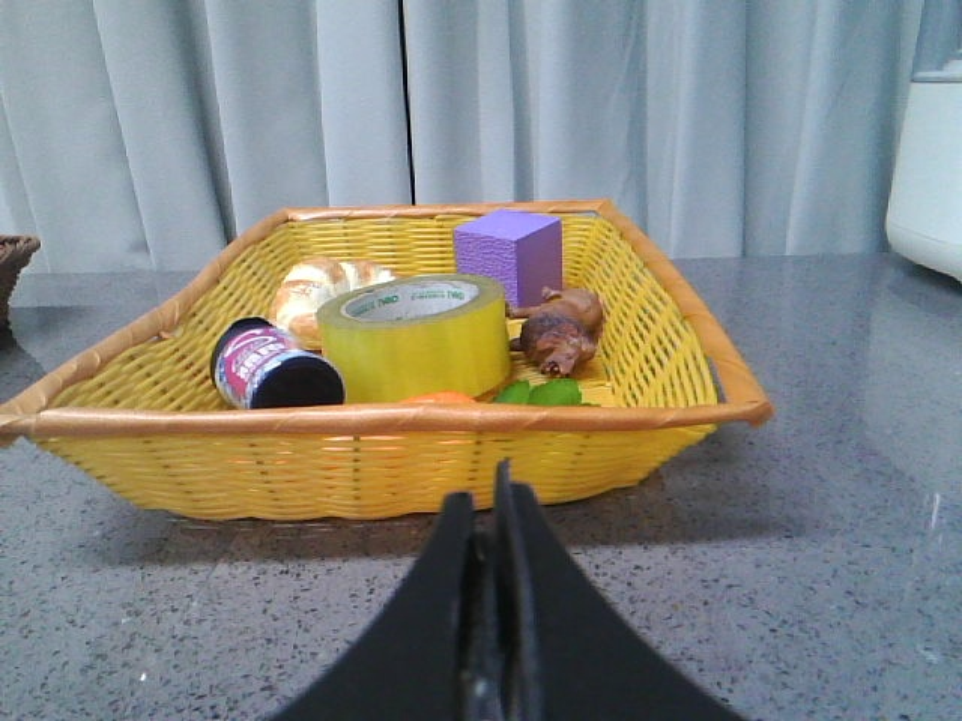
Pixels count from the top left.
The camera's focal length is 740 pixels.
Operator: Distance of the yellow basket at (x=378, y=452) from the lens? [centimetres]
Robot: 27.3 centimetres.
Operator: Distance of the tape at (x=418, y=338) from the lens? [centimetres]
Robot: 38.5 centimetres.
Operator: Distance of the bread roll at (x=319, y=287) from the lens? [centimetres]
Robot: 49.8 centimetres.
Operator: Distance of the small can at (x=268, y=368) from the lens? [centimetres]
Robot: 34.8 centimetres.
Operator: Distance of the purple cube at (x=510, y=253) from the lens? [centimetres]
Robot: 52.3 centimetres.
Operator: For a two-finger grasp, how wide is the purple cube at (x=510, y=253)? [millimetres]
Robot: 81 millimetres.
